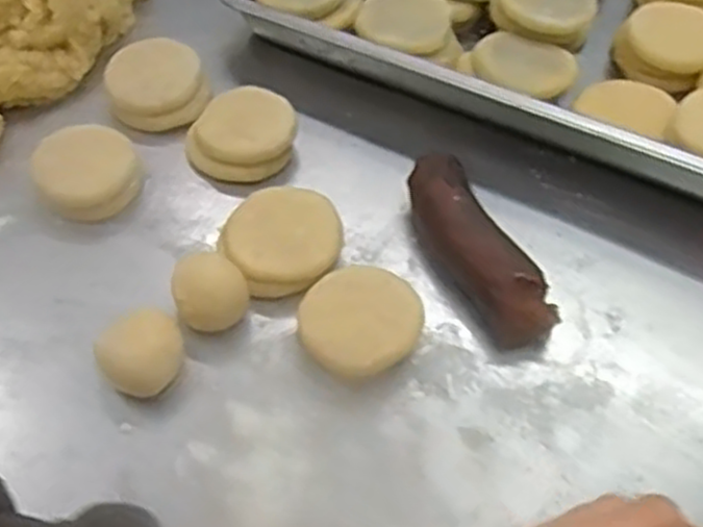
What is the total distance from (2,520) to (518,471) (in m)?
0.240

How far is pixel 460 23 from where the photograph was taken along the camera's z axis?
0.584m

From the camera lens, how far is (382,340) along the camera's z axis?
1.351 ft

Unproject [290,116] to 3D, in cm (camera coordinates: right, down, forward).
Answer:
(-3.8, -9.2, 50.3)

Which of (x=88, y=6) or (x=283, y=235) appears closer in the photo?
(x=283, y=235)

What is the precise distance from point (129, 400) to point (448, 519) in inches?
6.59

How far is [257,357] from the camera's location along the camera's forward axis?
0.429 m

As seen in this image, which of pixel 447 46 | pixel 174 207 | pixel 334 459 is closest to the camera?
pixel 334 459

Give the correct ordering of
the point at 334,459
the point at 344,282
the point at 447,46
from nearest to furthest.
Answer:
the point at 334,459 → the point at 344,282 → the point at 447,46

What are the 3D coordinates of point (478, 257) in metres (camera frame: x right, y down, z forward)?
(0.067, -0.003, 0.431)

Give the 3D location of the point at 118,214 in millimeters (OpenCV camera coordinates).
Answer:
(-141, -30, 482)

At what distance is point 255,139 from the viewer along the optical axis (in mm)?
485

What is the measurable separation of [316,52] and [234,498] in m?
0.311

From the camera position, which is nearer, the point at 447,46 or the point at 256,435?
the point at 256,435

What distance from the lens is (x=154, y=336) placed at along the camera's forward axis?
1.324 ft

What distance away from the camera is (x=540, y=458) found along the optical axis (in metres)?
0.399

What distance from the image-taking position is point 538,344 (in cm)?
43.8

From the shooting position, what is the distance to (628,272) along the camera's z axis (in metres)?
0.472

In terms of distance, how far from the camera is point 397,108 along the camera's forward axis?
1.801 feet

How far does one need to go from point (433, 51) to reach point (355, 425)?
0.267 meters

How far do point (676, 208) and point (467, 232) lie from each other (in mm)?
149

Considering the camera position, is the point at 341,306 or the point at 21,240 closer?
the point at 341,306

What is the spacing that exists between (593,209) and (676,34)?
15.0cm
